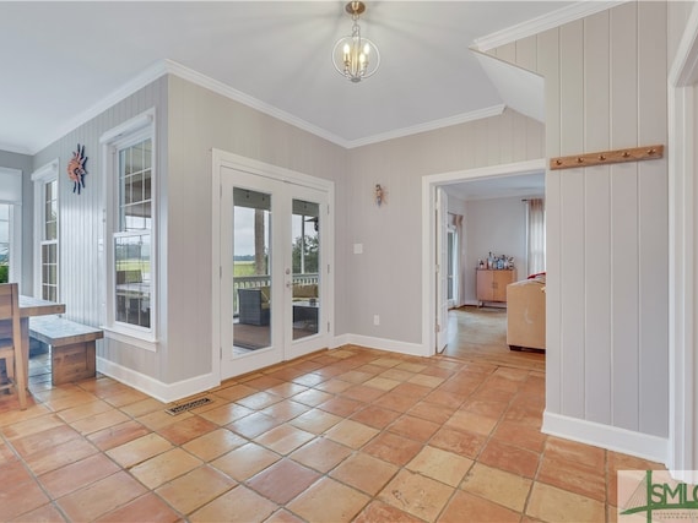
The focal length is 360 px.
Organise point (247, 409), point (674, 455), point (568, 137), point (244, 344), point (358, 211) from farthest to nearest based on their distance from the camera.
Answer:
1. point (358, 211)
2. point (244, 344)
3. point (247, 409)
4. point (568, 137)
5. point (674, 455)

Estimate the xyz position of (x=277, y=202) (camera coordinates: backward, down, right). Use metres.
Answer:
(-3.77, -0.62, -0.75)

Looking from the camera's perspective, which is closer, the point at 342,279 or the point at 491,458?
the point at 491,458

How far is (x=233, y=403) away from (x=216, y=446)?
0.63 m

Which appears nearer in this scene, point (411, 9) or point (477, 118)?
point (411, 9)

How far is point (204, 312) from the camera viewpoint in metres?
3.04

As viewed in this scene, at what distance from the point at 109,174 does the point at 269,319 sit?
2071 millimetres

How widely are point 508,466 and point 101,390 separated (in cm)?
320

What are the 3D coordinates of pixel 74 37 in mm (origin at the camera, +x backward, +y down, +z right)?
(-2470, -1551, -1899)

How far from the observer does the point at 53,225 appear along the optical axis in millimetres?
4659

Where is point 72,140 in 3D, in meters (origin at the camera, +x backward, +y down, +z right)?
(-4.01, -1.36, -3.09)

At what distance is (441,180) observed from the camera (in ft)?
12.9

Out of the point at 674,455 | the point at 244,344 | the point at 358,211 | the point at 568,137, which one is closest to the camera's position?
the point at 674,455

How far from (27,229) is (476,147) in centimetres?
594

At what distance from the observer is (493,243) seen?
8.51m

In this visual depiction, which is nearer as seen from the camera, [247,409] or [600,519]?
[600,519]

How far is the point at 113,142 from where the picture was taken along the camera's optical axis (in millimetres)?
3405

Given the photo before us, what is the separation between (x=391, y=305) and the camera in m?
4.29

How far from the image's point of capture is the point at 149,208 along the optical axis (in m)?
3.09

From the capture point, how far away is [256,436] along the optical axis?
2.26 meters

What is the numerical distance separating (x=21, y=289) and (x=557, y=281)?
21.3 ft

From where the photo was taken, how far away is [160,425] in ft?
7.90

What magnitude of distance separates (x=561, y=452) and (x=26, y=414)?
11.9 ft
